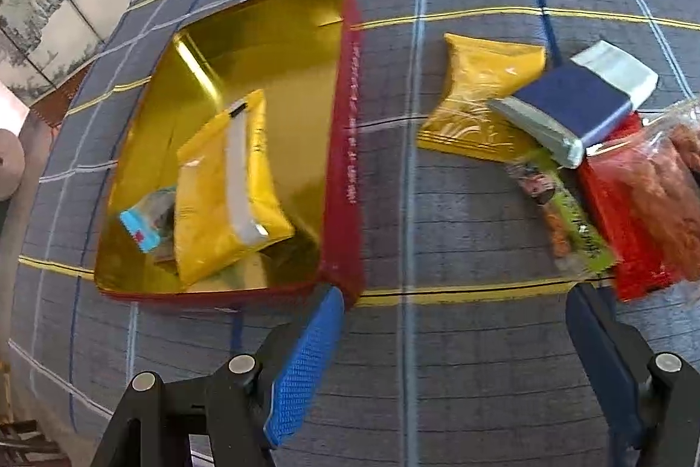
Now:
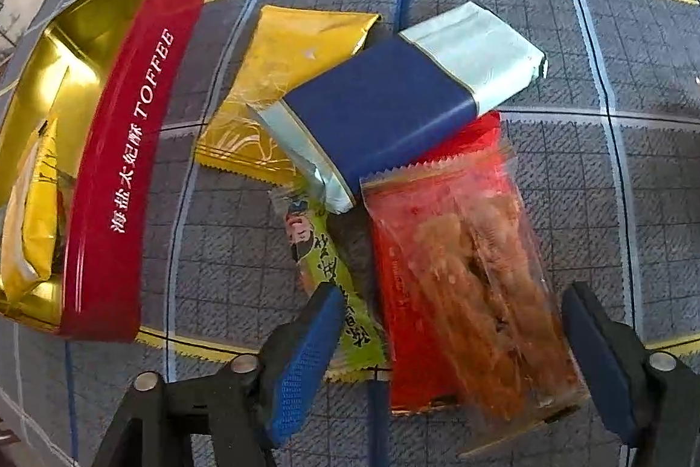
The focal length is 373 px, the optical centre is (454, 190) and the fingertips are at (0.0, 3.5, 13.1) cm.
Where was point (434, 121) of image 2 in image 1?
[617, 112]
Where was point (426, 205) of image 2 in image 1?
[627, 160]
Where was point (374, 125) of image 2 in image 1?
[588, 112]
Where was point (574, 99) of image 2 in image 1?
[674, 104]
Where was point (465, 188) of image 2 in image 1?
[645, 149]
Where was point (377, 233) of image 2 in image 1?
[594, 183]
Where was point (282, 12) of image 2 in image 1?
[466, 39]
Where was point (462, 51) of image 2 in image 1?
[616, 72]
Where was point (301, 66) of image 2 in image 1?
[505, 77]
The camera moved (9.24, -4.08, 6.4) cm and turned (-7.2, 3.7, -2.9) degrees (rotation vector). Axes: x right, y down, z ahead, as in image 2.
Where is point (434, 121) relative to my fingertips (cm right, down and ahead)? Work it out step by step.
Match in image 1: (617, 112)
Lens distortion: too large to triangulate
Depth ≈ 13.5 cm
Right of the camera = (x - centre x) * depth / focal length = (434 - 454) * 13.5 / 373 = -0.7 cm
Down from the camera = (y - centre y) * depth / focal length = (121 - 190) * 13.5 / 373 = -2.5 cm
From the fingertips = (right, down, depth) - fingertips = (-0.7, -2.5, 13.5) - (0.0, 3.5, 13.1) = (-0.7, -6.0, 0.4) cm
Is that point where the fingertips would close? no
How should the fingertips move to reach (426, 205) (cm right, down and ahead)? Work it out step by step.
Match in image 1: (627, 160)
Lens distortion: too large to triangulate
Depth ≈ 12.5 cm
Right of the camera = (x - centre x) * depth / focal length = (426 - 454) * 12.5 / 373 = -0.9 cm
Down from the camera = (y - centre y) * depth / focal length = (205 - 190) * 12.5 / 373 = 0.5 cm
From the fingertips = (right, down, depth) - fingertips = (-0.9, 0.5, 12.5) - (0.0, 3.5, 13.1) = (-0.9, -3.0, -0.6) cm
Is that point where the fingertips would close? no
